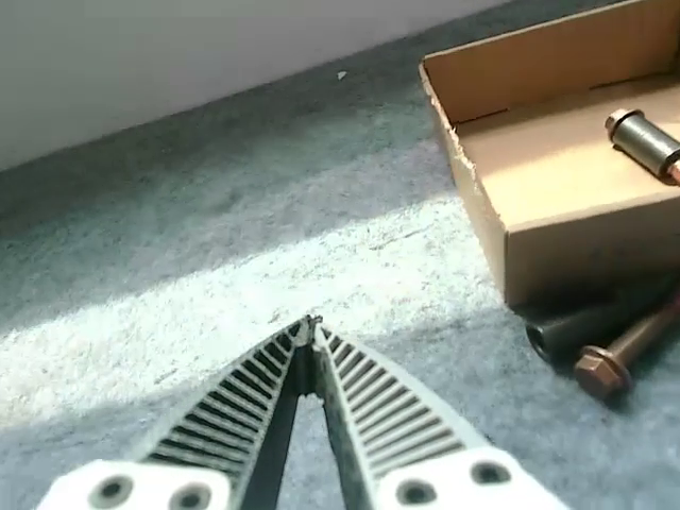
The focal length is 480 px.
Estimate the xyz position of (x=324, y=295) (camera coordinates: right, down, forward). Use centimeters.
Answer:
(-0.8, 2.1, 25.0)

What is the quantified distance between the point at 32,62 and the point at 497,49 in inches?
14.14

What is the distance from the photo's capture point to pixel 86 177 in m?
0.40

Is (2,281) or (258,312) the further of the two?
(2,281)

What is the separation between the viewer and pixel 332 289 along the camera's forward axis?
25.2cm

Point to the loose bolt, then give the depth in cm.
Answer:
(623, 356), 18.0 cm

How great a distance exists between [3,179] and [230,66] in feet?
0.75

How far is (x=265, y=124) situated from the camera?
0.38m

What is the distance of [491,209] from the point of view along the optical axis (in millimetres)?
196

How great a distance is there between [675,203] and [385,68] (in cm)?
27.4

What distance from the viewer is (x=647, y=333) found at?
0.19 m

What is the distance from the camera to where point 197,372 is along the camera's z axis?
0.24 meters

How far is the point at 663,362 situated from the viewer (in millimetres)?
186

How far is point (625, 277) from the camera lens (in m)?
0.21

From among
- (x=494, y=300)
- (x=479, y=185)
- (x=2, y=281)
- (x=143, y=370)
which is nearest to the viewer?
(x=479, y=185)

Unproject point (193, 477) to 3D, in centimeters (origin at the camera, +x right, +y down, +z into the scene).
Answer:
(-2.2, 3.4, 7.4)

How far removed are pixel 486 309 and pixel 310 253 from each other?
4.05 inches

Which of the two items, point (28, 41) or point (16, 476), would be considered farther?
point (28, 41)
